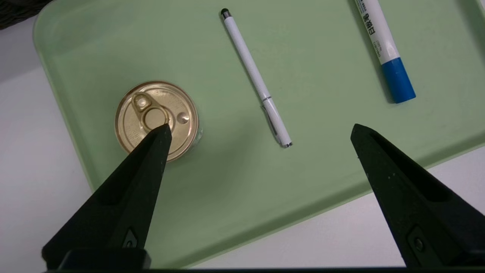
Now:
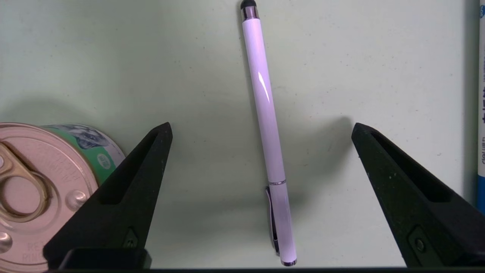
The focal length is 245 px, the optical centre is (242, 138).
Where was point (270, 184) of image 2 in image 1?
[263, 102]
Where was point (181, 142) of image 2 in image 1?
[207, 94]
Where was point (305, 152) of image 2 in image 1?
[278, 81]
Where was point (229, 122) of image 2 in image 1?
[231, 75]
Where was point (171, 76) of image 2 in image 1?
[193, 60]
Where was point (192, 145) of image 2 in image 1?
[214, 94]
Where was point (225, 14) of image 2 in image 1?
[214, 21]
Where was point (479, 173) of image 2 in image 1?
[381, 64]
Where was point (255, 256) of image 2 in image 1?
[267, 151]
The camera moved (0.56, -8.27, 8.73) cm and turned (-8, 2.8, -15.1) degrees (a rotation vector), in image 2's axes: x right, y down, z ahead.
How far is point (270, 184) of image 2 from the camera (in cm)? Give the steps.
Same point in image 1: (263, 102)
Lens distortion: small
Corrected for the turn = (263, 102) rotated by (8, -2.8, 15.1) degrees = (265, 72)
Shift in y = 72 - 184 = -112 px
Pixels from centre = 72 - 138 = -66 px
Depth = (focal length * move down - pixels from centre * move ahead) / shift = (245 * (-8.27) - (-66) * 8.73) / (-112) = (-2026.15 - (-576.18)) / (-112) = -1449.97 / (-112) = 12.9 cm
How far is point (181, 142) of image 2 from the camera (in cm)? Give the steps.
Same point in image 1: (207, 94)
Lens distortion: small
Corrected for the turn = (207, 94) rotated by (8, -2.8, 15.1) degrees = (211, 48)
Shift in y = 48 - 142 = -94 px
Pixels from centre = 48 - 138 = -90 px
Depth = (focal length * move down - pixels from centre * move ahead) / shift = (245 * (-8.27) - (-90) * 8.73) / (-94) = (-2026.15 - (-785.7)) / (-94) = -1240.45 / (-94) = 13.2 cm
